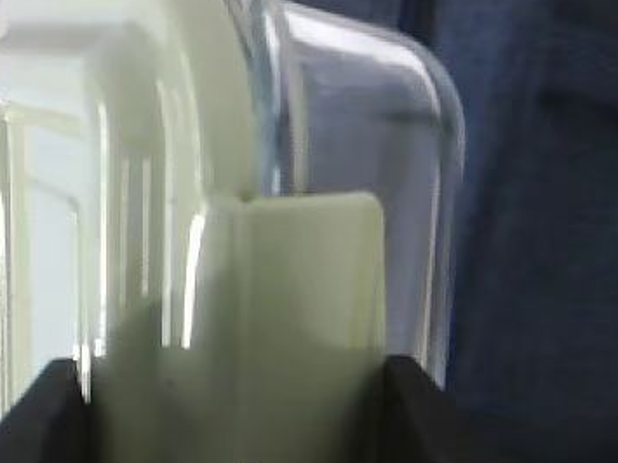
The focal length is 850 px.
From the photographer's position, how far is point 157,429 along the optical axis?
10.1cm

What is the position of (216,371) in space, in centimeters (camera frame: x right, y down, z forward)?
(-1.0, 1.6, 9.5)

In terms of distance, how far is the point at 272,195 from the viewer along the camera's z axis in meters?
0.10

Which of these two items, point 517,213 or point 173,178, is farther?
point 517,213

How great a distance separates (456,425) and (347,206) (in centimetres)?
2.8

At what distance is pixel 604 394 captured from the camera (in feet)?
0.67

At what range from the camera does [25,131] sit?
131 millimetres

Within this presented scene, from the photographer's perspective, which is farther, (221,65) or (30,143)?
(30,143)

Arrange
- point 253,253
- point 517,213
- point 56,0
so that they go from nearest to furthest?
1. point 253,253
2. point 56,0
3. point 517,213

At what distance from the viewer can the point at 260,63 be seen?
0.10 m

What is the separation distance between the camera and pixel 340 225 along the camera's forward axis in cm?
10.0

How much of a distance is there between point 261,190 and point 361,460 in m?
0.04

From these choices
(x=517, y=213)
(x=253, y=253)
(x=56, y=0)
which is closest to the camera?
(x=253, y=253)

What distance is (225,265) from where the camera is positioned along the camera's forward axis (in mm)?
93

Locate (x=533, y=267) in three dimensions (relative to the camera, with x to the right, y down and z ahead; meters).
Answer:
(0.050, 0.008, 0.198)

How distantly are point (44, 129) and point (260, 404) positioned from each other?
0.182 ft

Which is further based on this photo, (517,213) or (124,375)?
(517,213)

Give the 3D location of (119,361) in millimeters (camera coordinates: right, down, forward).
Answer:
(-23, 16, 103)

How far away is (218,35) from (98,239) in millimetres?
29

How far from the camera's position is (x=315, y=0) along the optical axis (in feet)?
0.85

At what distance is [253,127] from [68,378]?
0.128 ft

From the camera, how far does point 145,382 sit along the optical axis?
0.10 m

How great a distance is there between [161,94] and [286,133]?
0.01m
